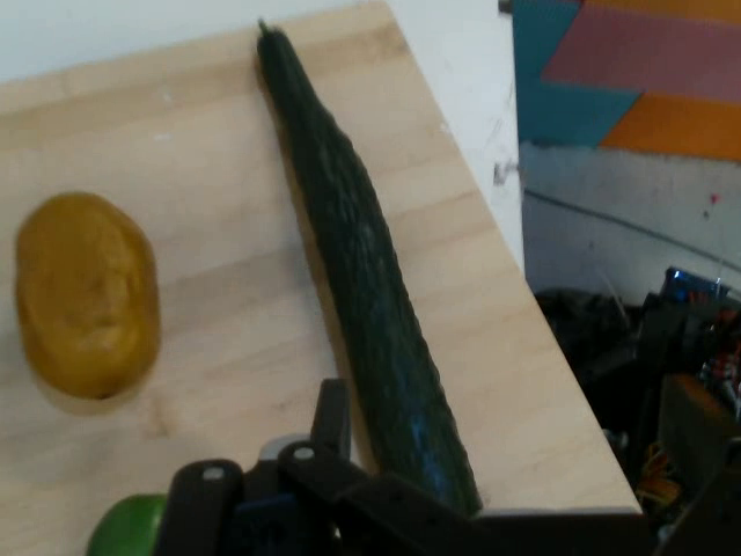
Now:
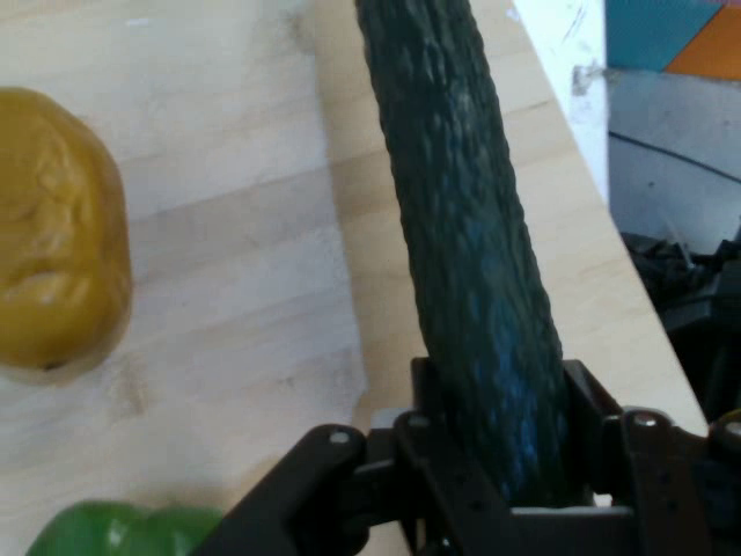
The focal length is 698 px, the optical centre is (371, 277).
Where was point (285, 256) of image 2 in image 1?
[276, 311]
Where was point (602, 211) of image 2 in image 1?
[516, 273]
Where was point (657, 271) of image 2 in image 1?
[594, 320]
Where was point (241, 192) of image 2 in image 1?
[241, 263]
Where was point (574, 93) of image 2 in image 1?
[495, 183]
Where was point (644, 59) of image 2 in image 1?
[580, 136]
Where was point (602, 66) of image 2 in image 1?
[516, 163]
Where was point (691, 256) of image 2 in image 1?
[624, 307]
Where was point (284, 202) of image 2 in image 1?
[274, 270]
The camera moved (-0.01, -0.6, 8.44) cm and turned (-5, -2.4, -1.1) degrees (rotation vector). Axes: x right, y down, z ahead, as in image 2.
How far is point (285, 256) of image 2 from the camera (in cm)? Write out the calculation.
Same point in image 1: (276, 311)
Lens distortion: small
With the camera's turn undone = (276, 311) rotated by (5, 2.4, 1.1) degrees = (306, 248)
Disparity in x = 306 - 285 = 21 px
Pixels from centre = 306 - 371 = -65 px
Depth = (focal length · move right - pixels from centre · move ahead) / disparity = (698 · (-0.01) - (-65) · 8.44) / 21 = (-6.98 - (-548.6)) / 21 = 541.62 / 21 = 25.8 cm
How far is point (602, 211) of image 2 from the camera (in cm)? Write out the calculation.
Same point in image 1: (516, 273)
Lens distortion: small
With the camera's turn undone = (516, 273) rotated by (5, 2.4, 1.1) degrees = (548, 215)
Disparity in x = 548 - 602 = -54 px
Pixels from centre = 548 - 371 = 177 px
Depth = (focal length · move right - pixels from centre · move ahead) / disparity = (698 · (-0.01) - 177 · 8.44) / (-54) = (-6.98 - 1493.88) / (-54) = -1500.86 / (-54) = 27.8 cm
